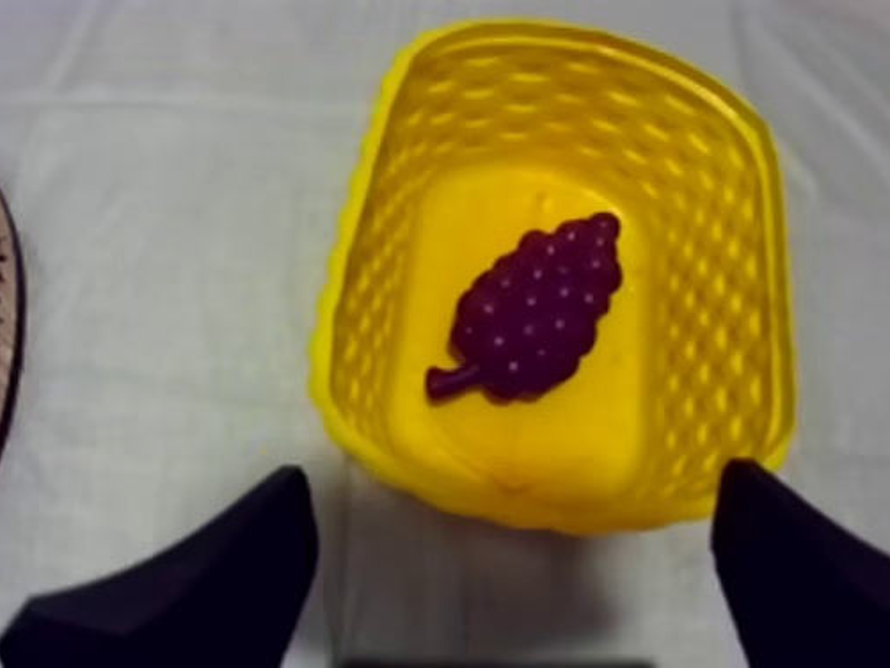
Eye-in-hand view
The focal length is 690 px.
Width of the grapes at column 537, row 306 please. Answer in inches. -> 2.5
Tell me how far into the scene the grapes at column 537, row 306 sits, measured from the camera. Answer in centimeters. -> 31.3
